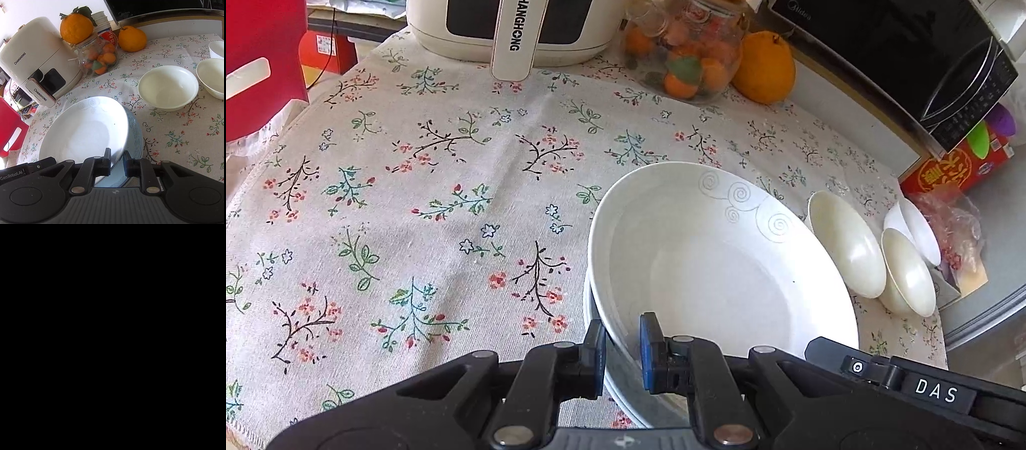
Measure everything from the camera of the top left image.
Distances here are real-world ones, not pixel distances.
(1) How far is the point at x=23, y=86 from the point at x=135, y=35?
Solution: The distance is about 41.4 cm.
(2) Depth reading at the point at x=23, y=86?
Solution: 36.3 cm.
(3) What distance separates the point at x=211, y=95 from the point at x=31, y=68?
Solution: ~47.7 cm
